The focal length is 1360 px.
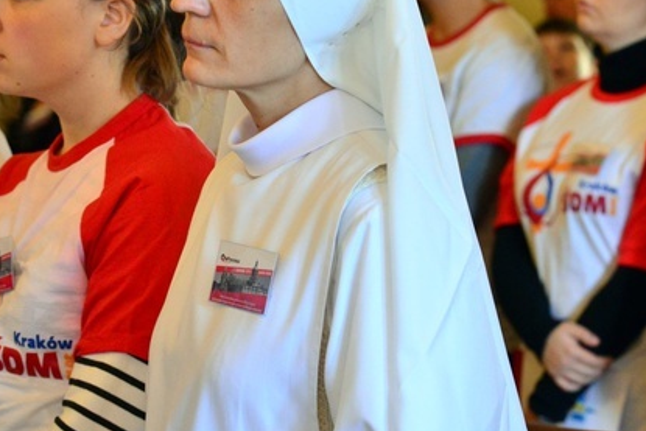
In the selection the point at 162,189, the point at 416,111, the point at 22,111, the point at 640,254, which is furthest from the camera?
the point at 22,111

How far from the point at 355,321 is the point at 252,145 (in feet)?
0.90

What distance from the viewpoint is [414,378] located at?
4.69 ft

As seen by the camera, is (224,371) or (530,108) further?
(530,108)

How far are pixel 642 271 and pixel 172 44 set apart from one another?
124 cm

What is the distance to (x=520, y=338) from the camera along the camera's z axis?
10.1 feet

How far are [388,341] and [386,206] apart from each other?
0.50ft

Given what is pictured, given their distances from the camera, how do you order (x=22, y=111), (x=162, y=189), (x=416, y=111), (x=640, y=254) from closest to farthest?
(x=416, y=111) < (x=162, y=189) < (x=640, y=254) < (x=22, y=111)

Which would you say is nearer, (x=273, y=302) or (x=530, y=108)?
(x=273, y=302)

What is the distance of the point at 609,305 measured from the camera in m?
2.81

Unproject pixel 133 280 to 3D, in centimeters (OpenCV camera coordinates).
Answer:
(-25, 9, 179)

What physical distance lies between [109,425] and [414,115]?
609 millimetres

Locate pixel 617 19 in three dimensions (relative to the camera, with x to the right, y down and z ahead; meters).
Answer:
(0.65, -0.43, 2.99)

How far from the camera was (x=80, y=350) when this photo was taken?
1797 millimetres

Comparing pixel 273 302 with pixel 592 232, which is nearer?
pixel 273 302

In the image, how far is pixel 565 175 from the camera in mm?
2946

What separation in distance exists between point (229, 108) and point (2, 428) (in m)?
0.56

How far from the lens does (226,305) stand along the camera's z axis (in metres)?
1.58

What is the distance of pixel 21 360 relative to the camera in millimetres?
1901

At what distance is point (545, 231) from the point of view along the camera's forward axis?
117 inches

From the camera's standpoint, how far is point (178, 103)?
2.10m

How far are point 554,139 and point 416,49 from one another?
1.56 m

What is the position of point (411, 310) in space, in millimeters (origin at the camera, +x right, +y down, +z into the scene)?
(95, 101, 1445)
